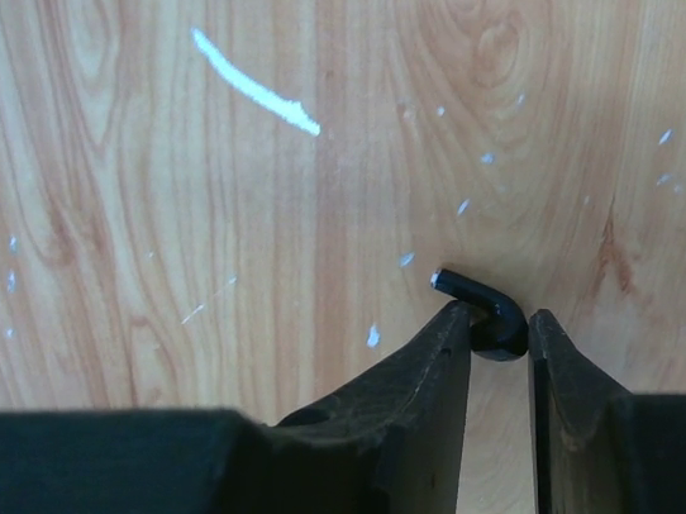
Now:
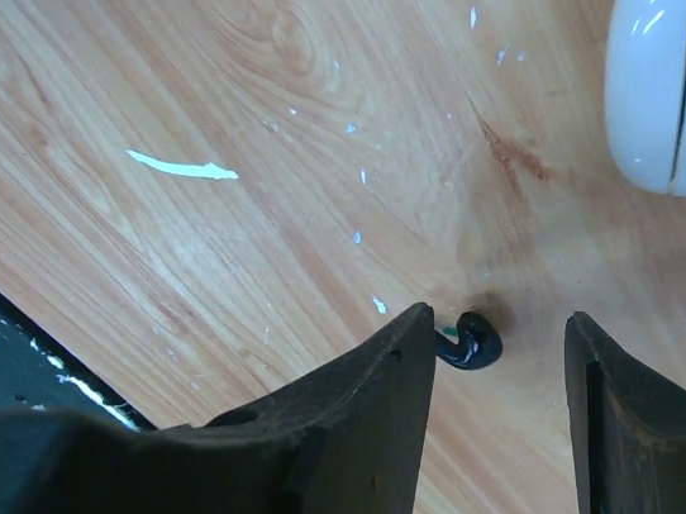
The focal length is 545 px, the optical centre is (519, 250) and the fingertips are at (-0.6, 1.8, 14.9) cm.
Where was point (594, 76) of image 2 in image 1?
out of view
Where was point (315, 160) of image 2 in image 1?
[425, 166]
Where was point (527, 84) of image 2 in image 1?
[667, 211]
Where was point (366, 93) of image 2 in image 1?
[529, 138]
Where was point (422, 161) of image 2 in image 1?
[531, 224]
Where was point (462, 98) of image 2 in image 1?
[609, 193]
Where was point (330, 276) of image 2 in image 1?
[341, 283]
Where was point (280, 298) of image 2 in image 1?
[253, 279]
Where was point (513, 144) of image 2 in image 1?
[620, 252]
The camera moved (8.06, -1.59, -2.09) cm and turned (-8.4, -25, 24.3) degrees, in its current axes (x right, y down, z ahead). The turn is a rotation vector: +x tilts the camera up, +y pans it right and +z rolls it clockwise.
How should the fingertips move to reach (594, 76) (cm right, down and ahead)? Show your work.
Same point in image 1: out of view, so can't triangulate
Estimated depth ~ 13.0 cm
Right of the camera = (x - centre x) * depth / focal length = (594 - 519) * 13.0 / 545 = 1.8 cm
Down from the camera = (y - centre y) * depth / focal length = (76 - 250) * 13.0 / 545 = -4.2 cm
Offset = (right, down, depth) - fingertips = (1.8, -4.2, 13.0) - (-0.6, 1.8, 14.9) = (2.4, -6.0, -1.9) cm
Between the fingers? no
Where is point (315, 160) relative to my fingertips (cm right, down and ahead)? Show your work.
Same point in image 1: (425, 166)
Lens distortion: small
Without the rotation = (425, 166) rotated by (8.4, 25, -24.3) degrees = (615, 79)
Disparity in x = 615 - 315 = 300 px
Pixels from centre = 615 - 519 = 96 px
Depth = (focal length * move right - pixels from centre * move ahead) / disparity = (545 * 8.06 - 96 * (-2.09)) / 300 = (4392.7 - (-200.64)) / 300 = 4593.34 / 300 = 15.3 cm
Right of the camera = (x - centre x) * depth / focal length = (315 - 519) * 15.3 / 545 = -5.7 cm
Down from the camera = (y - centre y) * depth / focal length = (160 - 250) * 15.3 / 545 = -2.5 cm
Offset = (right, down, depth) - fingertips = (-5.7, -2.5, 15.3) - (-0.6, 1.8, 14.9) = (-5.1, -4.3, 0.4) cm
Between the fingers? no
